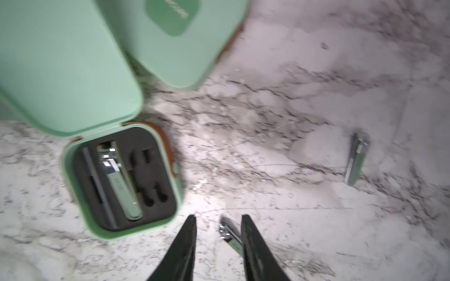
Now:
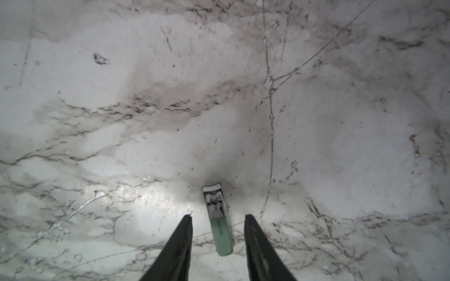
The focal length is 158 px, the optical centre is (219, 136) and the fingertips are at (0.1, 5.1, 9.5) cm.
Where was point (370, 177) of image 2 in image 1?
out of view
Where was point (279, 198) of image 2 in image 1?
[393, 156]
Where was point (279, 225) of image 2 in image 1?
[387, 175]
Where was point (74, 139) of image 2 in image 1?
[292, 85]
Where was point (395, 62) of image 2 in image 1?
out of view
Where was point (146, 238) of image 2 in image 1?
[305, 159]
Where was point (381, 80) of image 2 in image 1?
out of view
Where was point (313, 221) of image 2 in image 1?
[410, 179]
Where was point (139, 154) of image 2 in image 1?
[322, 104]
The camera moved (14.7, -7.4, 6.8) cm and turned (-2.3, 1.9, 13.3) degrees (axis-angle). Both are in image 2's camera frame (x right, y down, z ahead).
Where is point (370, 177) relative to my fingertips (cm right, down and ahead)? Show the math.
In image 1: out of view, so can't triangulate
Estimated depth ≈ 12.1 cm
Right of the camera ≈ 11.6 cm
Down from the camera ≈ 2.9 cm
Offset = (right, down, depth) − fingertips = (11.6, 2.9, 12.1) − (0.1, 5.1, 9.5) = (11.5, -2.2, 2.6) cm
If I closed now, would that point be between the fingertips? no
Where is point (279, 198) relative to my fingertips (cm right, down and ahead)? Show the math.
In image 1: (393, 156)
Lens distortion: small
With the camera's turn undone = (393, 156) rotated by (2.3, -1.9, -13.3) degrees = (381, 111)
Shift in x = 381 − 279 = 102 px
Pixels from centre = 381 − 219 = 162 px
Depth = (focal length × move right − pixels from centre × move ahead) / shift = (158 × 14.7 − 162 × 6.8) / 102 = (2322.6 − 1101.6) / 102 = 1221 / 102 = 12.0 cm
Right of the camera ≈ 4.6 cm
Down from the camera ≈ 4.4 cm
Offset = (right, down, depth) − fingertips = (4.6, 4.4, 12.0) − (0.1, 5.1, 9.5) = (4.5, -0.7, 2.5) cm
If I closed now, would that point be between the fingertips? no
